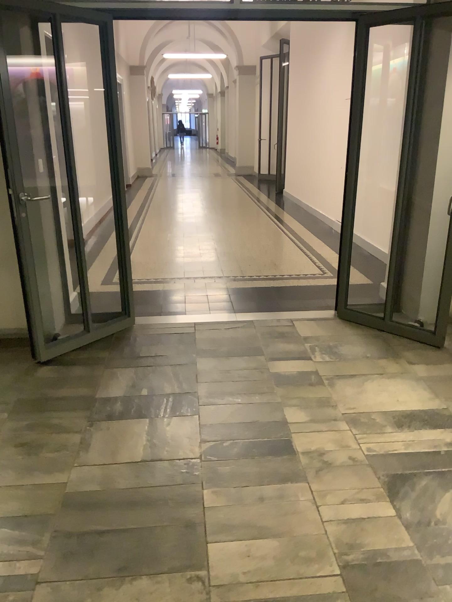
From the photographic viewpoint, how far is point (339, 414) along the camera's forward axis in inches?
105

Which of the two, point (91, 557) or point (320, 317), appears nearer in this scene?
point (91, 557)

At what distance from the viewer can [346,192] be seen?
370cm

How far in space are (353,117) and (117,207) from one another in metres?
1.77

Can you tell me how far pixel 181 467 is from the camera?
226 centimetres

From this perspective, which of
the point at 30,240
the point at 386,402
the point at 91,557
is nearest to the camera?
the point at 91,557

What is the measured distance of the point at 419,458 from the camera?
229 cm

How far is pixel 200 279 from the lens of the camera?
484cm

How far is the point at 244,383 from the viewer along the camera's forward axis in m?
2.97

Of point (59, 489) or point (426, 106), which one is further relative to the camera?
point (426, 106)

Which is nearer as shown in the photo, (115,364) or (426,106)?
(115,364)

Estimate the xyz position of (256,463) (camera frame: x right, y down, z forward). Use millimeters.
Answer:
(144, 772, 2287)

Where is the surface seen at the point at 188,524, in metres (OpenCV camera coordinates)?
(-0.14, 0.89, 1.93)

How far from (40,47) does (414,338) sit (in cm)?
318

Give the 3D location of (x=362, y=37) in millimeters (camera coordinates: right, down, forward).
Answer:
(905, -1692, 3297)

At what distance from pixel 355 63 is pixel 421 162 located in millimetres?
842

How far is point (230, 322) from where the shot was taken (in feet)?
12.6

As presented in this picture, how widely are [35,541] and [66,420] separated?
794mm

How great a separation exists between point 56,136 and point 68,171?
26 cm

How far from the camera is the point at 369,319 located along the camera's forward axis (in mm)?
3750

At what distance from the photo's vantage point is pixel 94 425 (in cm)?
257

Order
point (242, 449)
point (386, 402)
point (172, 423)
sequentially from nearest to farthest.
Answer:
point (242, 449)
point (172, 423)
point (386, 402)

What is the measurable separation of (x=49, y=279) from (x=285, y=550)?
244 cm
